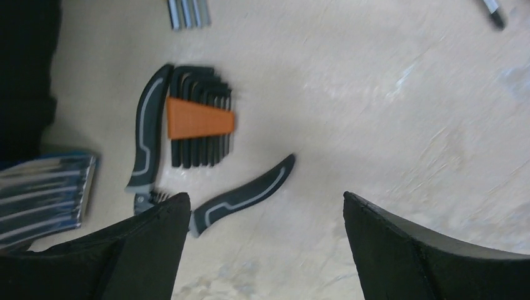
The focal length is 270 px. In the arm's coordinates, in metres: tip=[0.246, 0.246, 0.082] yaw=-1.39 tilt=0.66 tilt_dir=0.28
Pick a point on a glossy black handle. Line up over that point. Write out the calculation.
Glossy black handle: at (256, 190)
Going straight down, the gripper lands at: (273, 175)
Offset right in the image: about -0.013 m
Offset up in the image: about -0.013 m
Image right, in the arm's axes = (cos(yaw), sin(yaw)) = (cos(-1.39), sin(-1.39)) = (0.180, -0.984)
Image up, in the arm's axes = (-sin(yaw), cos(yaw)) = (0.984, 0.180)
Move = offset right * image right + offset up * image up = -0.013 * (0.180, -0.984) + (-0.013) * (0.984, 0.180) = (-0.015, 0.010) m
New position = tip + move = (0.246, 0.246) + (-0.015, 0.010) = (0.231, 0.256) m
Distance to move = sqrt((-0.015)^2 + 0.010^2) = 0.018 m
Lined up before moving (within 0.02 m)? 0.018 < 0.02, so yes
